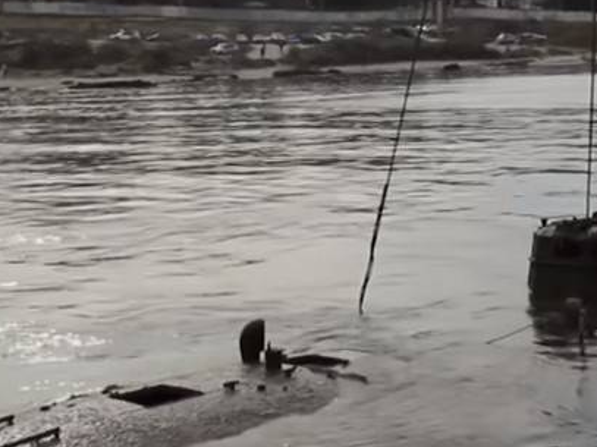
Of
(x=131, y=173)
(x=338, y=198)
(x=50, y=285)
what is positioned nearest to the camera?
(x=50, y=285)

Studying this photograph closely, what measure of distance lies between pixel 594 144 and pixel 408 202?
752 inches

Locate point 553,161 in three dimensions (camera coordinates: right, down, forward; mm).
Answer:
(8522, -2061, 45902)

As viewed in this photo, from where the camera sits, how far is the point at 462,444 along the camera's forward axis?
568 inches

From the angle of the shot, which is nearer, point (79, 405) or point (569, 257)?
point (79, 405)

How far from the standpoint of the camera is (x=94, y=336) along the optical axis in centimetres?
2025

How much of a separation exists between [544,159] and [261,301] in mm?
26092

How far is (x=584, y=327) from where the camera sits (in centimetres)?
1962

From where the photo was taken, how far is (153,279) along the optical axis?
82.3 feet

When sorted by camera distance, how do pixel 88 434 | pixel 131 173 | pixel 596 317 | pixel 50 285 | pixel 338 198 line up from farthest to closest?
1. pixel 131 173
2. pixel 338 198
3. pixel 50 285
4. pixel 596 317
5. pixel 88 434

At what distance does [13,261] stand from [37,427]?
13.9 metres

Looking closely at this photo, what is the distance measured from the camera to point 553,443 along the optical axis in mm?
14434

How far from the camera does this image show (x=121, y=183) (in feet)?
138

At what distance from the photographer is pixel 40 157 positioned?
52364 mm

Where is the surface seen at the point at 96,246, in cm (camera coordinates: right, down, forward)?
(-424, 49, 2919)

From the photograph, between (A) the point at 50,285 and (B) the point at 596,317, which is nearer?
(B) the point at 596,317

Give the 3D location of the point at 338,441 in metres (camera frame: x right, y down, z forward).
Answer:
(0.42, 2.30, 14.49)

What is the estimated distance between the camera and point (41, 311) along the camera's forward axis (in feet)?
72.9

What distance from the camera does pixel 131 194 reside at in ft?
128

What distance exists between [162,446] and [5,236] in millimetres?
17949

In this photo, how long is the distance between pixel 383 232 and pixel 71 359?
13.0m

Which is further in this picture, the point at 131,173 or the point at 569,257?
the point at 131,173

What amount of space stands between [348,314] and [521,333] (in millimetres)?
2974
